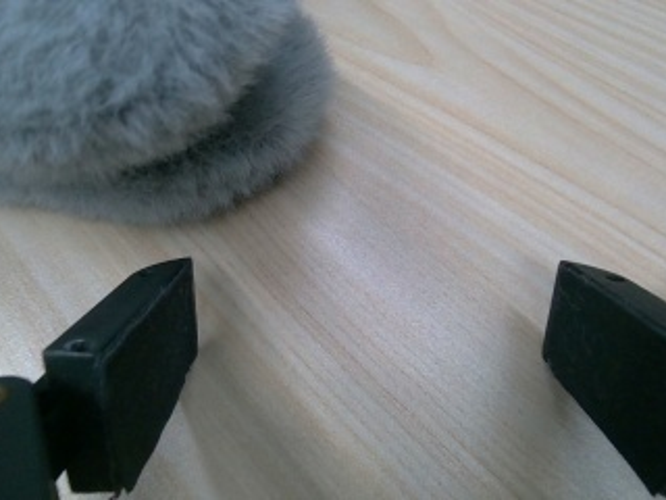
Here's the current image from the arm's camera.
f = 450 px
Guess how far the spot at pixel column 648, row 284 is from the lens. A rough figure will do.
0.11 metres
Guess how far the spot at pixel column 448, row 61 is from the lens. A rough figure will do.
0.15 metres
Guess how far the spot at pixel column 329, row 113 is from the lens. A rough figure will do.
0.14 metres
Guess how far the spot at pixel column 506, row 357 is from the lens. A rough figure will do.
0.10 metres
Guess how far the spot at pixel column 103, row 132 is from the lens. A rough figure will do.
0.10 metres
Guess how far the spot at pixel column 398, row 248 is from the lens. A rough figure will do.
0.12 metres
